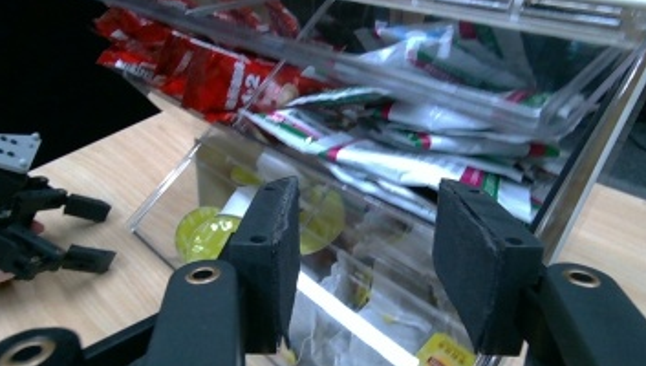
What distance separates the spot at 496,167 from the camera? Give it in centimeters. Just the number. 15.5
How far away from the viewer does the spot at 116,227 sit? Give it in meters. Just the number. 0.434
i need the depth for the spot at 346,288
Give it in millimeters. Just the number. 252
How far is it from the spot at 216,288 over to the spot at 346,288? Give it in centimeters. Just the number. 19.5
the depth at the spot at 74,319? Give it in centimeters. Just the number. 34.6
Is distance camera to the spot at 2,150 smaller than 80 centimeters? Yes
